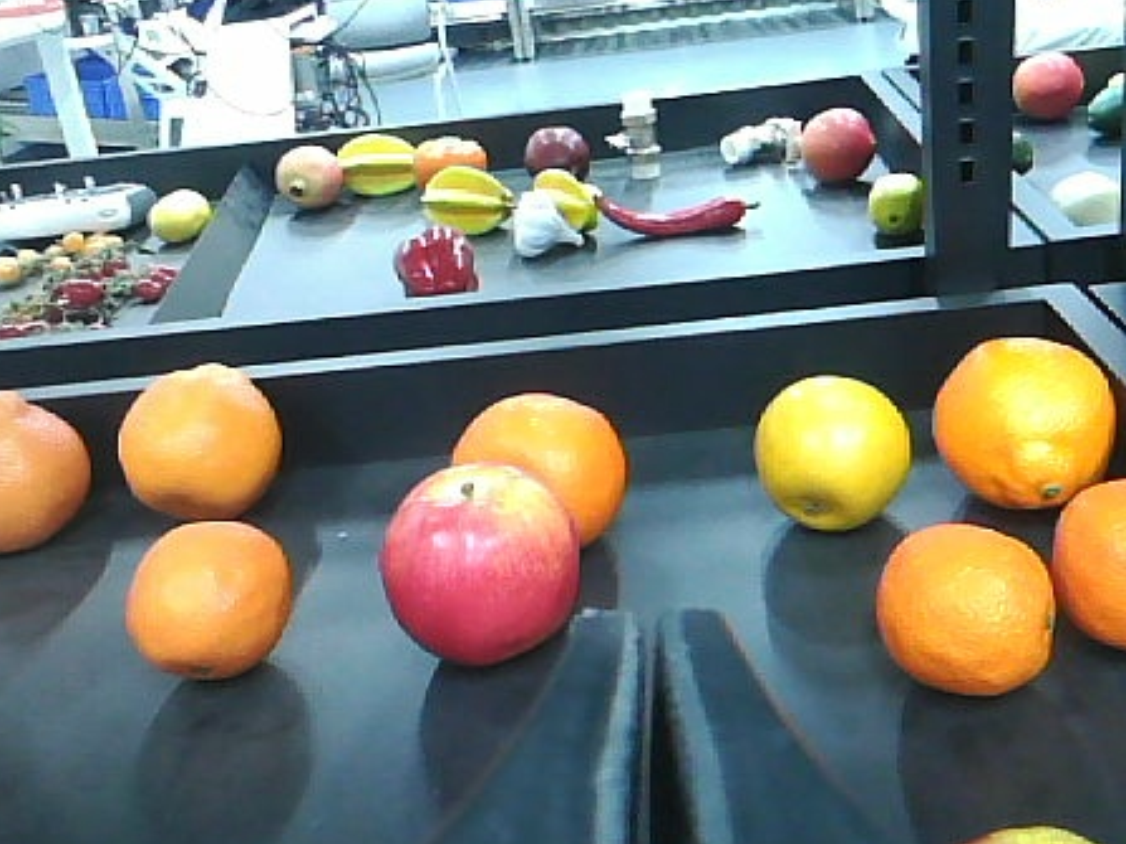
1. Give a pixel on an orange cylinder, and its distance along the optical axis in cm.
I don't see an orange cylinder.
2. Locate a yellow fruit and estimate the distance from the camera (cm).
x=835, y=449, 65.9 centimeters
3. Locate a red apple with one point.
x=482, y=558
